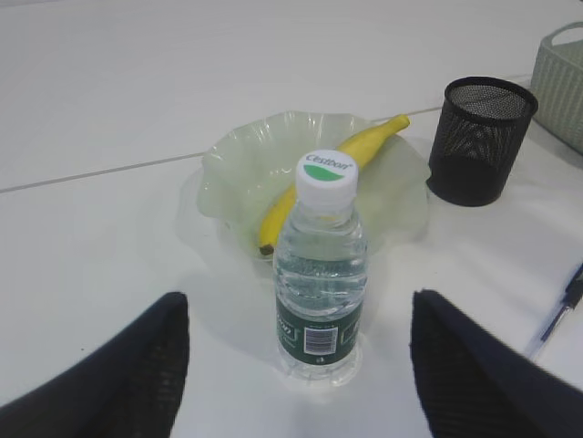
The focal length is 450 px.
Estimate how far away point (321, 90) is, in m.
0.636
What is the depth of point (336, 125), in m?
0.494
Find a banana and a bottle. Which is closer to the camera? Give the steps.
Banana: at (365, 143), depth ≈ 44.7 cm
Bottle: at (321, 251), depth ≈ 24.6 cm
Depths: 24.6 < 44.7
Answer: bottle
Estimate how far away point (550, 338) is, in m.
0.351
